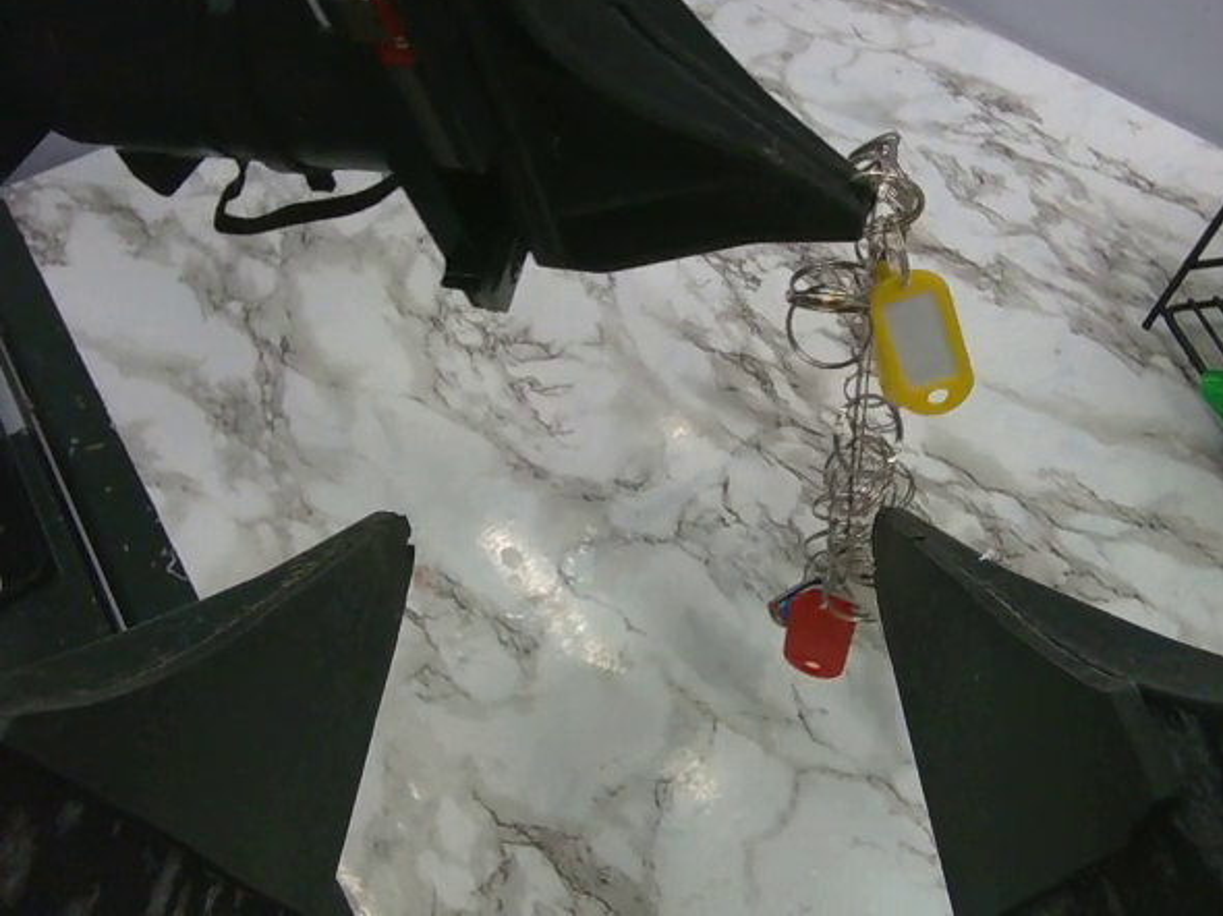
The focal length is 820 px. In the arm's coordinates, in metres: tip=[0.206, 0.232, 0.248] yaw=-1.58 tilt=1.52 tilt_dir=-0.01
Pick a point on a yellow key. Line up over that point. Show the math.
Yellow key: pixel (927, 378)
Where the gripper would land: (662, 815)
Offset right in the image ≈ 0.073 m
Offset up in the image ≈ 0.062 m
Image right, in the arm's axes = (cos(yaw), sin(yaw)) = (cos(-1.58), sin(-1.58)) = (-0.009, -1.000)
Image up, in the arm's axes = (-sin(yaw), cos(yaw)) = (1.000, -0.009)
Move = offset right × image right + offset up × image up = 0.073 × (-0.009, -1.000) + 0.062 × (1.000, -0.009) = (0.061, -0.074) m
Target = tip + move = (0.206, 0.232) + (0.061, -0.074) = (0.267, 0.158) m
Distance to move = √(0.061² + (-0.074)²) = 0.096 m
Lined up to begin with (within 0.02 m)? 0.096 ≥ 0.02, so no
